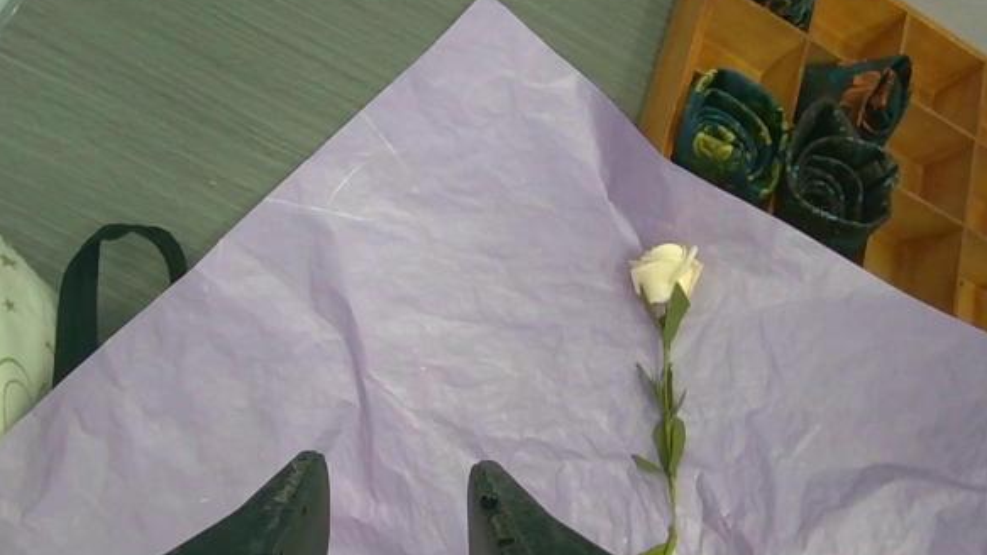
Q: If a crop box centered on the black strap at pixel 80,278 were slid until it was centered on the cream artificial rose at pixel 667,266, would it slide left or right?
A: right
Q: If the black strap at pixel 80,278 were moved to the other side of the cream artificial rose at pixel 667,266, which way would it travel in the picture, right or left?
A: right
